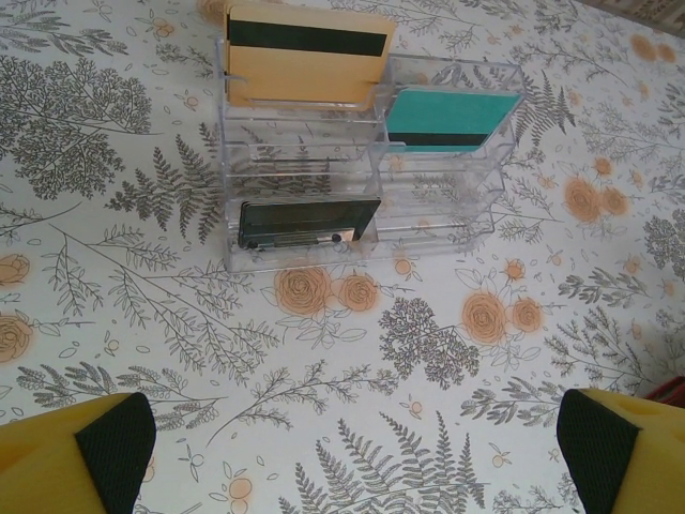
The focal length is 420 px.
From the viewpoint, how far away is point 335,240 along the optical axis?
30.7 cm

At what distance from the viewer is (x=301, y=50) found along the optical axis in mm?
224

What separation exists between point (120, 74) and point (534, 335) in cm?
37.4

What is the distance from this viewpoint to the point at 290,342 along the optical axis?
279 mm

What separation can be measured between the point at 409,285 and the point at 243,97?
175mm

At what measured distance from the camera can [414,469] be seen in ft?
0.918

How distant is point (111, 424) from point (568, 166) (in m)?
0.440

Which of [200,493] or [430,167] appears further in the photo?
[430,167]

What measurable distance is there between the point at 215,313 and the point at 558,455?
27.5 cm

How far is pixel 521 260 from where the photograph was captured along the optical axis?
0.358 meters

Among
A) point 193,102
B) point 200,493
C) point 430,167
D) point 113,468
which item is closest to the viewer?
point 113,468

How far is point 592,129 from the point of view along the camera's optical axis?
0.437m

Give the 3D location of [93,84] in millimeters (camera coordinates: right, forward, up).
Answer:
(-176, 288, 121)

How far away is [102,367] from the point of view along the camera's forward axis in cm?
24.2

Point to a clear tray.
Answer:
(428, 220)

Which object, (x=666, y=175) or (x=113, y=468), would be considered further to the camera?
(x=666, y=175)

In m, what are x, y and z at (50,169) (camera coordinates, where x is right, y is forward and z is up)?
(-0.189, 0.264, 0.056)

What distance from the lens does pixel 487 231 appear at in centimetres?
35.2
